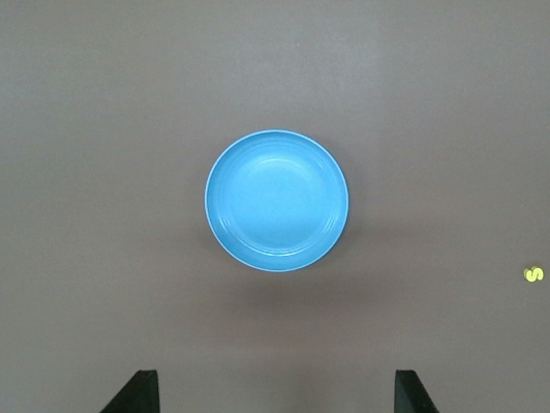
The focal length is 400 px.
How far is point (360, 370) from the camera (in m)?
0.630
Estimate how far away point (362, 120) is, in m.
0.545
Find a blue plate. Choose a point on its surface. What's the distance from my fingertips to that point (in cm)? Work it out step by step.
Where the fingertips would meet: at (277, 378), depth ≈ 16.4 cm
Blue plate: at (275, 186), depth ≈ 55.9 cm
Ahead = object depth − fingertip depth = 55.9 − 16.4 = 39.5 cm
Right of the fingertips ≈ -2.8 cm
Down from the fingertips ≈ -11.8 cm
Distance = √(ahead² + right² + down²) = √(39.5² + (-2.8)² + (-11.8)²) = 41.3 cm
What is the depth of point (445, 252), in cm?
58.5
